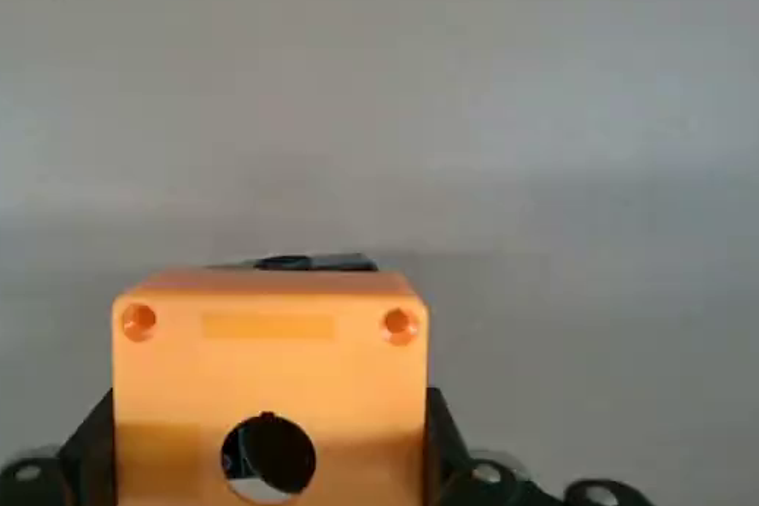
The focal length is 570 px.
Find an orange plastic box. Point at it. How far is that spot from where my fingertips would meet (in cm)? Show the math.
Where the fingertips would meet: at (278, 404), depth: about 15.6 cm
Orange plastic box: at (215, 347), depth: about 12.5 cm
Forward = object depth - fingertip depth = 12.5 - 15.6 = -3.1 cm
Right of the fingertips: about -1.2 cm
Down from the fingertips: about -2.3 cm
Distance = sqrt(forward^2 + right^2 + down^2) = sqrt((-3.1)^2 + (-1.2)^2 + (-2.3)^2) = 4.0 cm
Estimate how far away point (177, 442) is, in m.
0.126
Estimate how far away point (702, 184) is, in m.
0.235
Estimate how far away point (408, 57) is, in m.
0.230
